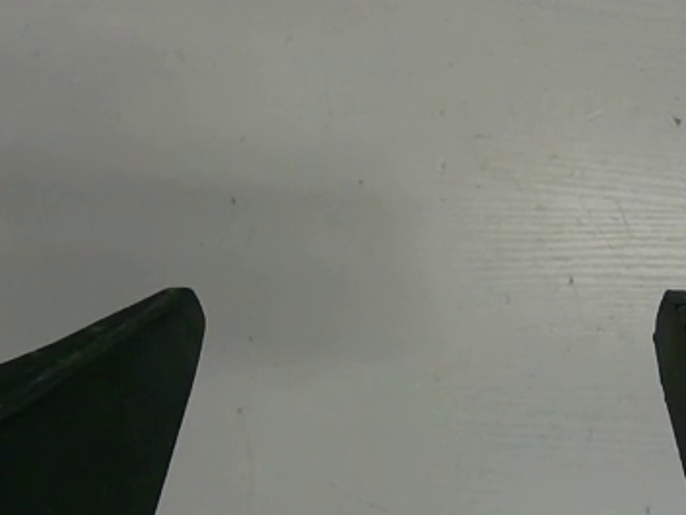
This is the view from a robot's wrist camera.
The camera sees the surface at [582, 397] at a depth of 34.3 centimeters.
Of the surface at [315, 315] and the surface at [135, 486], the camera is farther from the surface at [315, 315].
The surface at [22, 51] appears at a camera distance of 34.5 centimeters.
